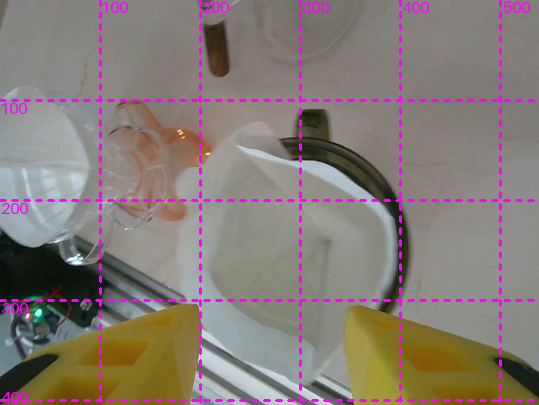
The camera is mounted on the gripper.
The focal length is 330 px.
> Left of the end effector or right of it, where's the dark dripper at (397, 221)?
right
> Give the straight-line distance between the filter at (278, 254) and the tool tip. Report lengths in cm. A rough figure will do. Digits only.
10
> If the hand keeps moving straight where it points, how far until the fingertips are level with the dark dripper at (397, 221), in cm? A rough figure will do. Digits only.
6
